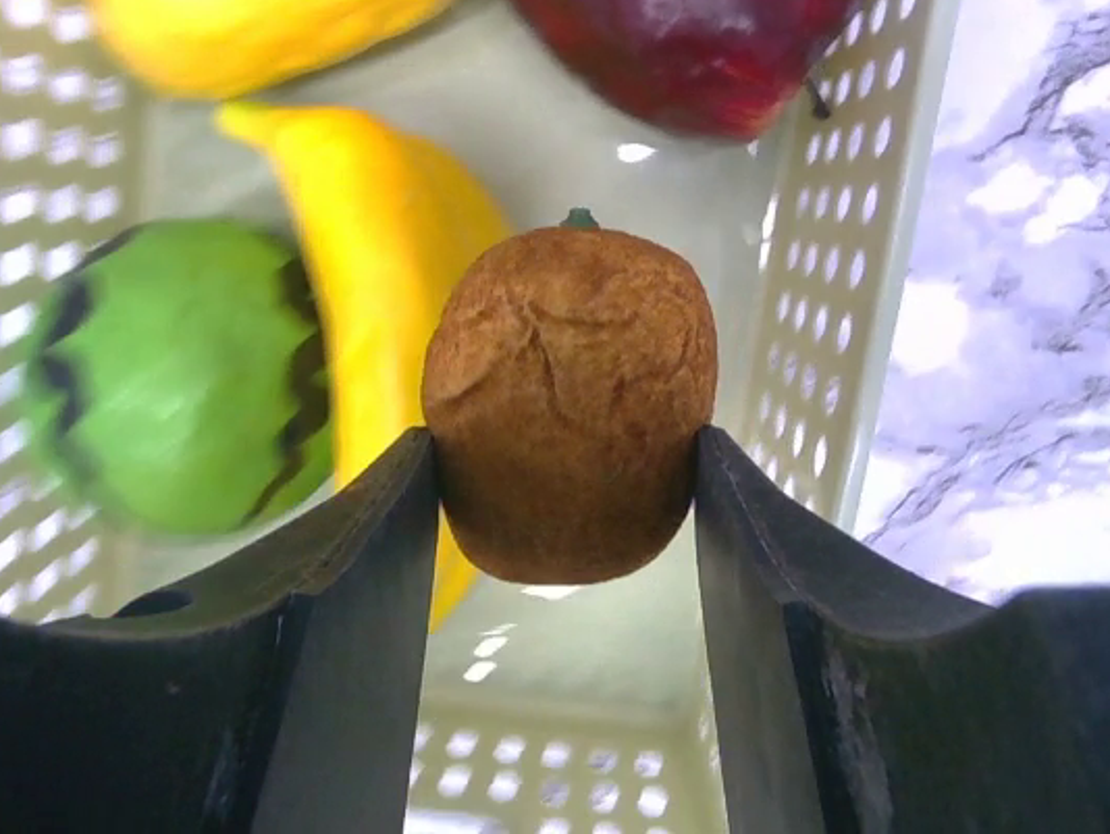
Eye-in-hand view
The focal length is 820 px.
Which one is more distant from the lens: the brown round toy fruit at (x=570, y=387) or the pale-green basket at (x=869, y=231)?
My answer is the pale-green basket.

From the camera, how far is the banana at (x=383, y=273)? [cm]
That's 18.3 centimeters.

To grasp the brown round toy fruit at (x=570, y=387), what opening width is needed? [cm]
Something like 4.9 centimeters.

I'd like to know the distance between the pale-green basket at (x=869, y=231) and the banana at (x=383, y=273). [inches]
About 4.3 inches.

